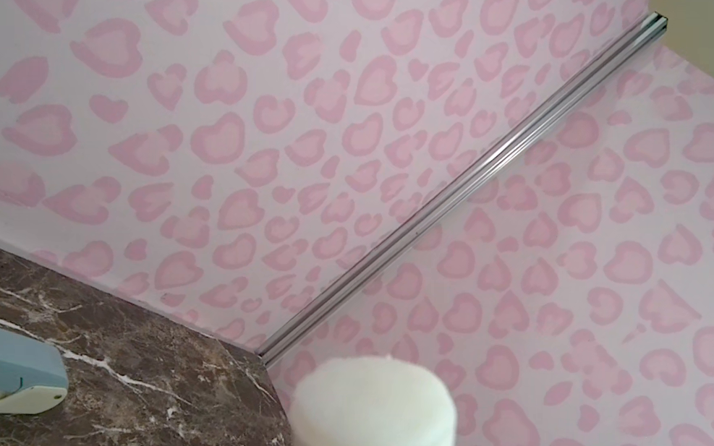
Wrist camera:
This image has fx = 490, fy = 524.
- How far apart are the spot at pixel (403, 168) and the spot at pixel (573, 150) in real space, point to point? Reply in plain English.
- My estimate is 32.4 cm.
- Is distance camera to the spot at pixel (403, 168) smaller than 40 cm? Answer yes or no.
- no
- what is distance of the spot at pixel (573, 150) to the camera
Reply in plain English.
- The depth is 90.3 cm.
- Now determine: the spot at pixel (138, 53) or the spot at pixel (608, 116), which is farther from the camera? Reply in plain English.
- The spot at pixel (608, 116), I'd say.
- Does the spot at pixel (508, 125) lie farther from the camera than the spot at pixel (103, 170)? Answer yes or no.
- yes
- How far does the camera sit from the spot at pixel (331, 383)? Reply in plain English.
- Depth: 6.9 cm.
